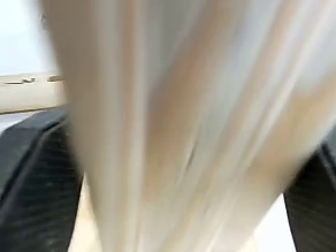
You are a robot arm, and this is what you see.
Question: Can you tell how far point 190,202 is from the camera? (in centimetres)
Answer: 7.3

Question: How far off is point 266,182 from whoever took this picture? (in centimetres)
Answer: 7.1

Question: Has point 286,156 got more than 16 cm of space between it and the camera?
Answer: no

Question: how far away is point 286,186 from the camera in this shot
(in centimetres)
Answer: 7.5

